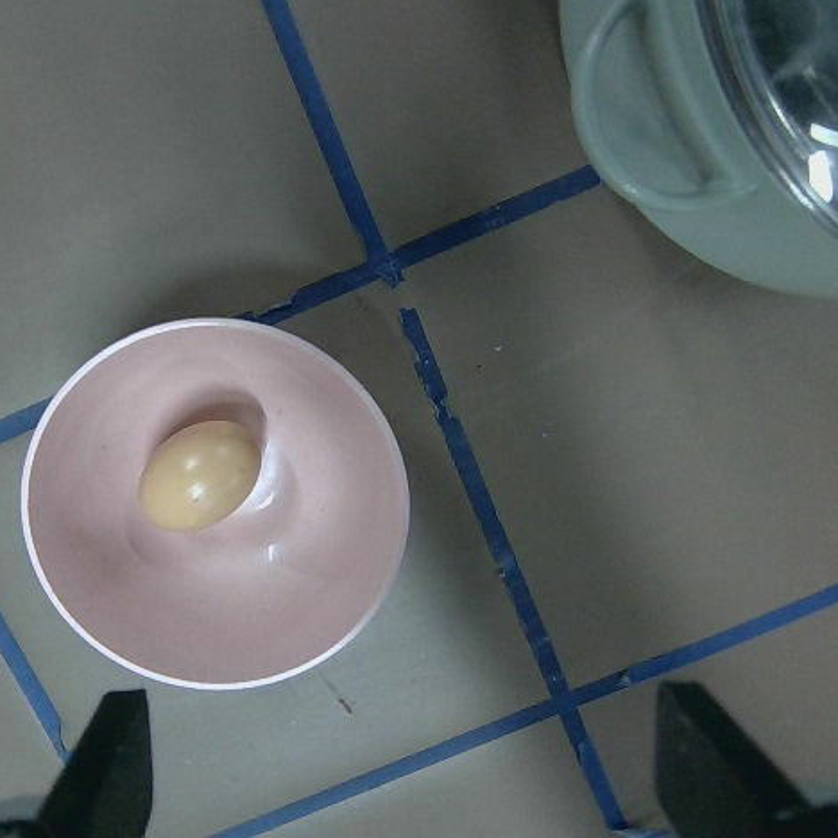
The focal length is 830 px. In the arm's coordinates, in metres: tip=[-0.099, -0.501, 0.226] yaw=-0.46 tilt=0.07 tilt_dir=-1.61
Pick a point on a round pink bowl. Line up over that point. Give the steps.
Round pink bowl: pixel (239, 604)
Spot straight below the gripper: (351, 464)
Gap right in the picture ≈ -0.052 m
Gap up in the picture ≈ -0.067 m
Picture right, in the arm's axes = (cos(yaw), sin(yaw)) = (cos(-0.46), sin(-0.46)) = (0.896, -0.444)
Picture up, in the arm's axes = (-sin(yaw), cos(yaw)) = (0.444, 0.896)
Move = gap right × picture right + gap up × picture up = -0.052 × (0.896, -0.444) + (-0.067) × (0.444, 0.896) = (-0.076, -0.037) m
Goal = tip + move = (-0.099, -0.501) + (-0.076, -0.037) = (-0.175, -0.538) m
Distance to move = √((-0.076)² + (-0.037)²) = 0.085 m
Lined up already (within 0.02 m)? 0.085 ≥ 0.02, so no
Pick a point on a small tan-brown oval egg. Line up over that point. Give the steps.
Small tan-brown oval egg: pixel (203, 471)
Spot straight below the gripper: (351, 464)
Gap right in the picture ≈ -0.064 m
Gap up in the picture ≈ 0.000 m
Picture right, in the arm's axes = (cos(yaw), sin(yaw)) = (cos(-0.46), sin(-0.46)) = (0.896, -0.444)
Picture up, in the arm's axes = (-sin(yaw), cos(yaw)) = (0.444, 0.896)
Move = gap right × picture right + gap up × picture up = -0.064 × (0.896, -0.444) + 0.000 × (0.444, 0.896) = (-0.057, 0.028) m
Goal = tip + move = (-0.099, -0.501) + (-0.057, 0.028) = (-0.156, -0.473) m
Distance to move = √((-0.057)² + 0.028²) = 0.064 m
Lined up already (within 0.02 m)? 0.064 ≥ 0.02, so no
